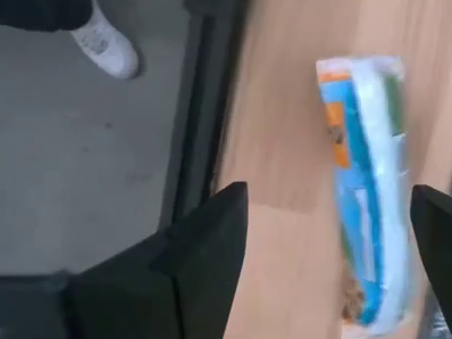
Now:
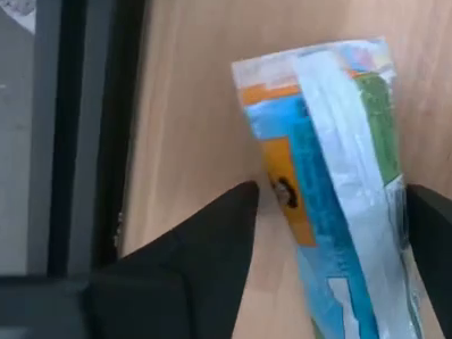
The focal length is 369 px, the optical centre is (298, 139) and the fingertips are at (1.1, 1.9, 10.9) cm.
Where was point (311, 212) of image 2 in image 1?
[349, 147]
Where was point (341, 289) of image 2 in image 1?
[362, 196]
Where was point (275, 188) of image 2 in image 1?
[330, 132]
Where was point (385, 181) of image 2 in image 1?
[394, 133]
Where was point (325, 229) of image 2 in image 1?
[356, 158]
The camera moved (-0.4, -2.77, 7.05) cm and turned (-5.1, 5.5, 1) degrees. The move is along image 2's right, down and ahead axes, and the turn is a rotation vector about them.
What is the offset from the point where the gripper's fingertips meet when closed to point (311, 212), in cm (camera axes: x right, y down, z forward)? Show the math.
In image 1: (349, 147)
Lens distortion: small
Corrected for the turn = (349, 147) rotated by (5.1, -5.5, -1) degrees = (313, 114)
Disparity in y = 114 − 212 = -98 px
Pixels from centre = 114 − 139 = -25 px
Depth = (focal length × move down − pixels from centre × move ahead) / disparity = (369 × (-2.77) − (-25) × 7.05) / (-98) = (-1022.13 − (-176.25)) / (-98) = -845.88 / (-98) = 8.6 cm
Right of the camera = (x − centre x) × depth / focal length = (311 − 298) × 8.6 / 369 = 0.3 cm
Down from the camera = (y − centre y) × depth / focal length = (212 − 139) × 8.6 / 369 = 1.7 cm
From the fingertips = (right, down, depth) − fingertips = (0.3, 1.7, 8.6) − (1.1, 1.9, 10.9) = (-0.8, -0.2, -2.3) cm
Would closing now pinch that exact spot? yes
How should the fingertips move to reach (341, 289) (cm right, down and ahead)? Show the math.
In image 1: (362, 196)
Lens distortion: small
Corrected for the turn = (362, 196) rotated by (5.1, -5.5, -1) degrees = (326, 161)
Disparity in y = 161 − 289 = -128 px
Pixels from centre = 161 − 139 = 22 px
Depth = (focal length × move down − pixels from centre × move ahead) / disparity = (369 × (-2.77) − 22 × 7.05) / (-128) = (-1022.13 − 155.1) / (-128) = -1177.23 / (-128) = 9.2 cm
Right of the camera = (x − centre x) × depth / focal length = (341 − 298) × 9.2 / 369 = 1.1 cm
Down from the camera = (y − centre y) × depth / focal length = (289 − 139) × 9.2 / 369 = 3.7 cm
From the fingertips = (right, down, depth) − fingertips = (1.1, 3.7, 9.2) − (1.1, 1.9, 10.9) = (0.0, 1.8, -1.7) cm
Would closing now pinch that exact spot? maybe
